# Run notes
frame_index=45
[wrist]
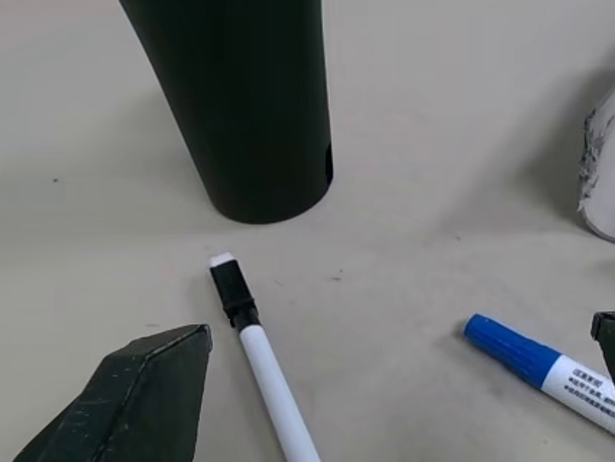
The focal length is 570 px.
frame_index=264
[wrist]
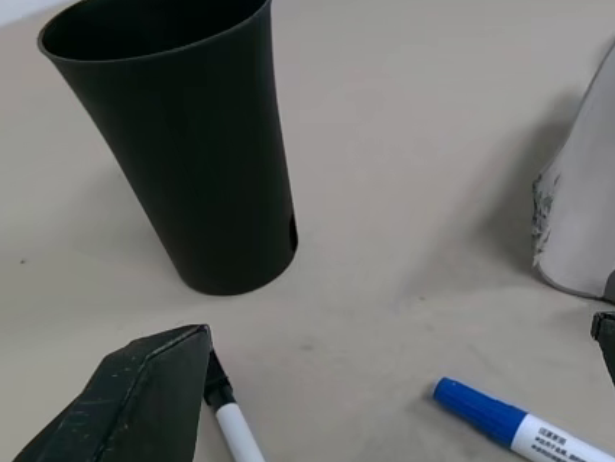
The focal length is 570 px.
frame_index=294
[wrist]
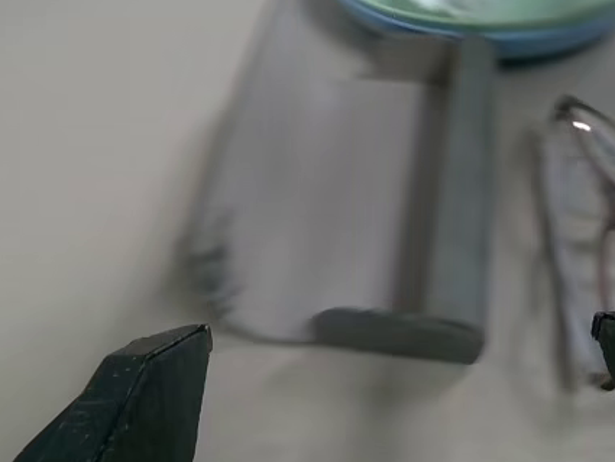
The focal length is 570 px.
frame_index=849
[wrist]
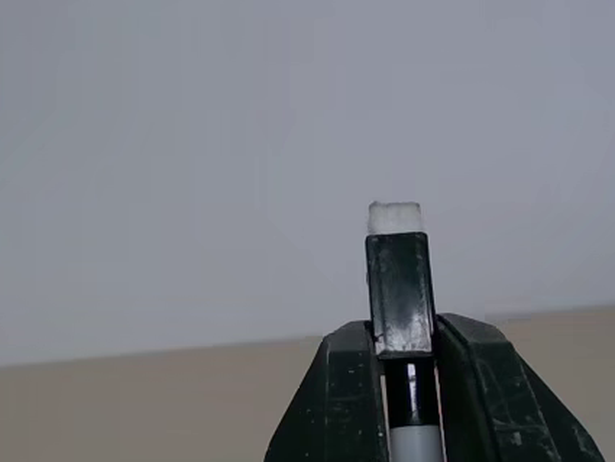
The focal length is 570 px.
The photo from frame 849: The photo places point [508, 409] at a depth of 7 centimeters.
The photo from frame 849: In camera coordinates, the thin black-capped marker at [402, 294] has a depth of 10 centimeters.
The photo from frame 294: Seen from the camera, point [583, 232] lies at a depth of 18 centimeters.
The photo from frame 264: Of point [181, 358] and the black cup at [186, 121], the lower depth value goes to point [181, 358].
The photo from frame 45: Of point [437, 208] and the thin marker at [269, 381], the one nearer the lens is the thin marker at [269, 381].
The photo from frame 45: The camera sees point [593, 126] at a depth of 18 centimeters.
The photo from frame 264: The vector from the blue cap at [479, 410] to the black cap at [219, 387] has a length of 8 centimeters.
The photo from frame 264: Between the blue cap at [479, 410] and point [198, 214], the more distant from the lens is point [198, 214].
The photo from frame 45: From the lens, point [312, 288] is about 20 centimeters away.
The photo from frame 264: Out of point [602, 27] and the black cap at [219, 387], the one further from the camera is point [602, 27].
